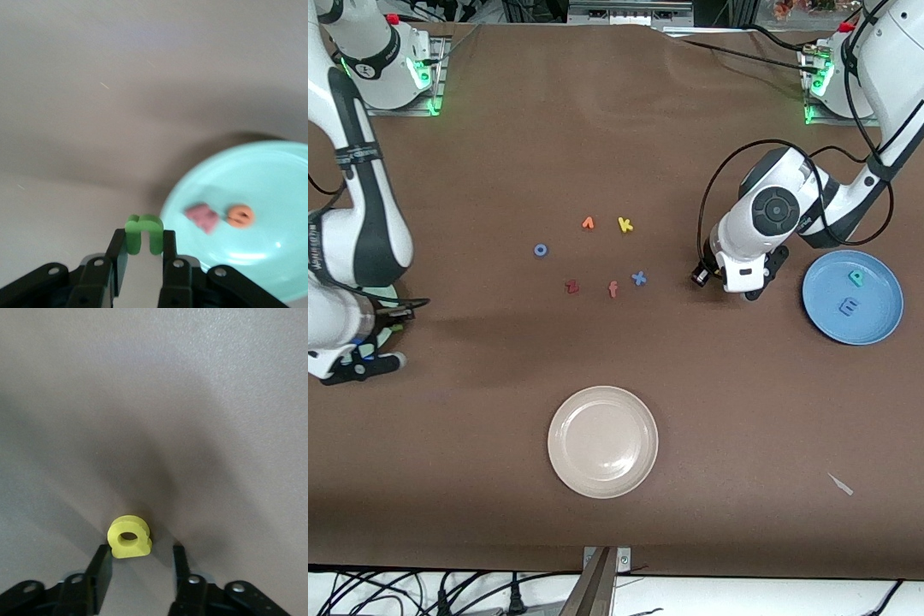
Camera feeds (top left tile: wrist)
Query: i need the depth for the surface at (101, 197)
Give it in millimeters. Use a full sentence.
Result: The surface at (101, 197) lies at roughly 261 millimeters from the camera.
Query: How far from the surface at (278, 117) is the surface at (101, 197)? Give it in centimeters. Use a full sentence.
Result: The surface at (101, 197) and the surface at (278, 117) are 18.8 centimeters apart.
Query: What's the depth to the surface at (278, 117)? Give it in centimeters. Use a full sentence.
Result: The surface at (278, 117) appears at a camera distance of 21.6 centimeters.
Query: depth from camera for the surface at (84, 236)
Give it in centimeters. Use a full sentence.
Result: The surface at (84, 236) is at a depth of 28.5 centimeters.
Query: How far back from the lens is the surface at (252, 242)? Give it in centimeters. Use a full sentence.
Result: In camera coordinates, the surface at (252, 242) has a depth of 26.9 centimeters.
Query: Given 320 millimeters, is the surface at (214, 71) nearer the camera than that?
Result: Yes
